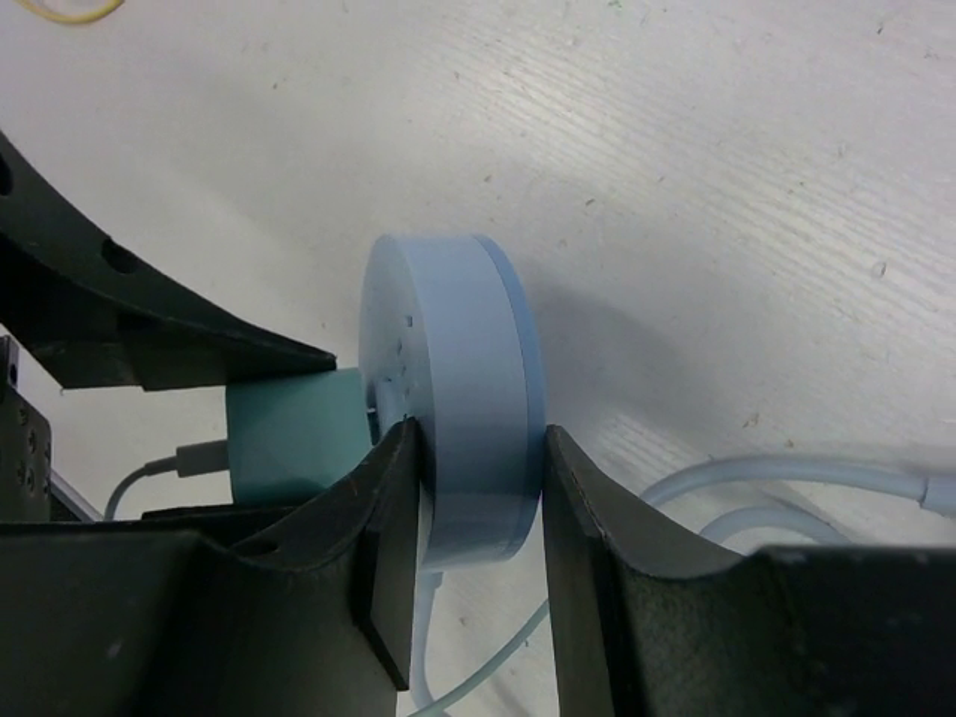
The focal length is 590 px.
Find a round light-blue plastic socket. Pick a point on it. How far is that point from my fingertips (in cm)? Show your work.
Where the fingertips would meet: pixel (484, 438), depth ~ 14.9 cm
Round light-blue plastic socket: pixel (450, 354), depth ~ 13.3 cm
Ahead = object depth - fingertip depth = 13.3 - 14.9 = -1.6 cm
Right of the fingertips ~ -0.8 cm
Down from the fingertips ~ -2.1 cm
Distance = sqrt(ahead**2 + right**2 + down**2) = sqrt((-1.6)**2 + (-0.8)**2 + (-2.1)**2) = 2.8 cm
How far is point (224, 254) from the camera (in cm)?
30.1
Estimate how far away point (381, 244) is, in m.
0.17
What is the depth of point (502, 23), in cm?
22.8
